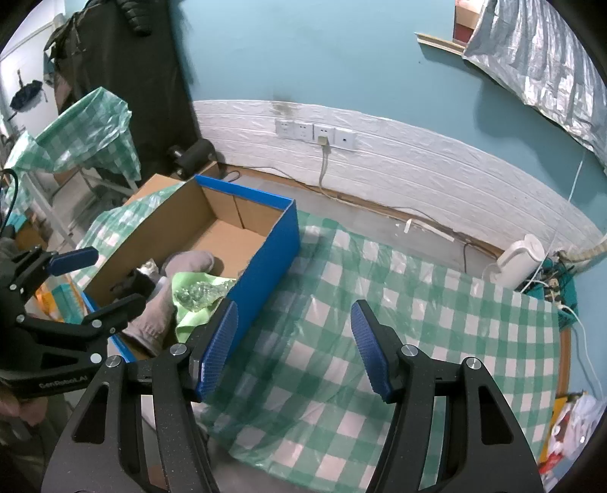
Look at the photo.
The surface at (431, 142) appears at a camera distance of 63cm.
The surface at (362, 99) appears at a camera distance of 65cm.
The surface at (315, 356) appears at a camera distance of 29cm.
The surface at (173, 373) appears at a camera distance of 6cm.
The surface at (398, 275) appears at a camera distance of 36cm.
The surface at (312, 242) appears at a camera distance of 41cm.
